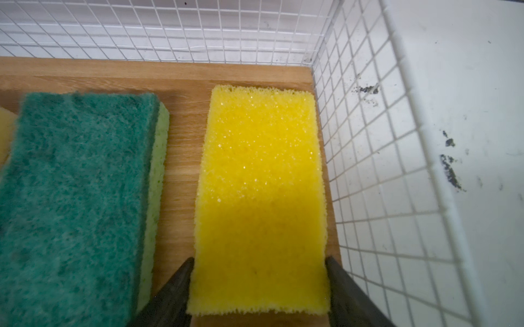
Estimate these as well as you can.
Pointing the fingers straight at the fuzzy green-topped sponge at pixel (77,183) calls for a shift of 92 mm left and 36 mm up.
From the fingertips, the distance to the light-wood bottom board at pixel (181,85) comes to 128 mm.
The remaining forward travel before the fingers are even with the fuzzy green-topped sponge at pixel (77,183) is 17 mm.
